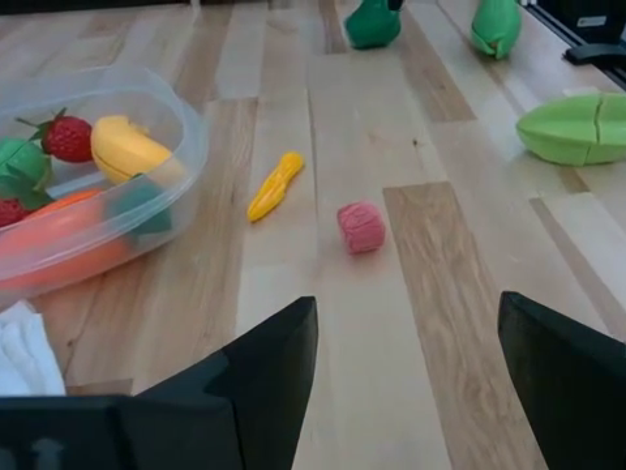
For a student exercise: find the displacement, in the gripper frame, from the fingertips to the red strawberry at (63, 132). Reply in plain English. Travel 21.9 centimetres to the left, 2.7 centimetres up and 19.7 centimetres forward.
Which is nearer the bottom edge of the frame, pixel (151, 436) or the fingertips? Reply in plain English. Pixel (151, 436) is nearer the bottom of the frame than the fingertips.
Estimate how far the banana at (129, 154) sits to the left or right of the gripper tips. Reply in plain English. 15.6 centimetres to the left, more or less.
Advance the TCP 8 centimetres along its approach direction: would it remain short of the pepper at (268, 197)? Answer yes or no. yes
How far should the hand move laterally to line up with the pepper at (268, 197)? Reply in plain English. Best guess: 7.4 centimetres to the left.
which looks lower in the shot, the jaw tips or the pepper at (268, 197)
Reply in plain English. The jaw tips are lower in the shot.
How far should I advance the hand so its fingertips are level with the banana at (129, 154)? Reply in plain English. About 16.3 centimetres, forward only.
